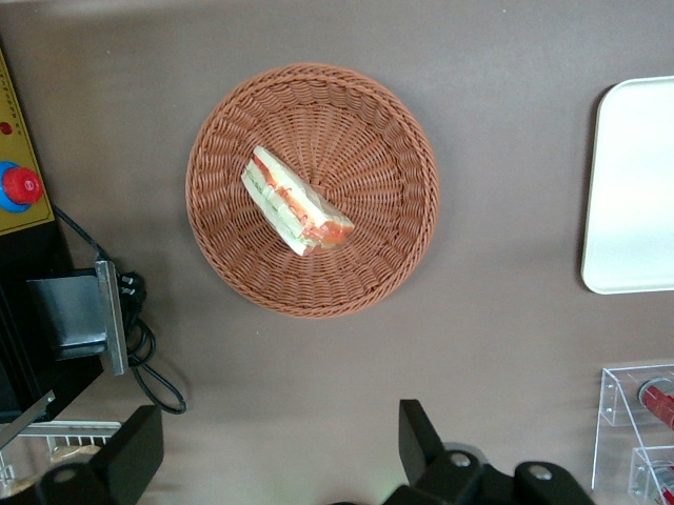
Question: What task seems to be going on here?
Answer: A robot seems to be picking up or placing food items on a work surface.

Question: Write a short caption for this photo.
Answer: A wrapped food item lies in a round woven basket on a grey surface, seen from above.

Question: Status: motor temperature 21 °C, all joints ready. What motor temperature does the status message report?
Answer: 21 °C

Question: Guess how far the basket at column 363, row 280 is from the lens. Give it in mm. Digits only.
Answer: 525

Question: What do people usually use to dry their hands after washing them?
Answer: A towel

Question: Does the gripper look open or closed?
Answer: It's hard to tell from this view

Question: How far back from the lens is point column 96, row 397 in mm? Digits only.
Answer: 632

